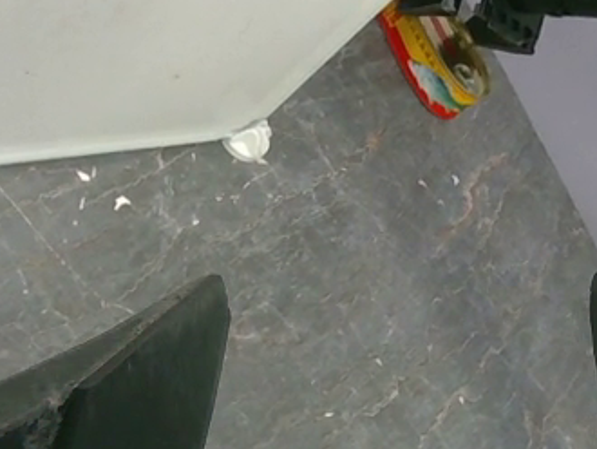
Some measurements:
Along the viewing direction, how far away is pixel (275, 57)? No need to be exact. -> Roughly 16 inches.
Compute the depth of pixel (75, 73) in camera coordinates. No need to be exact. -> Roughly 13 inches.
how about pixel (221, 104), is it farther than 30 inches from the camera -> No.
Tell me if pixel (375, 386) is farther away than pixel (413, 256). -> No.
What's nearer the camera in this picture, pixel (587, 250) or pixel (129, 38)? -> Pixel (129, 38).
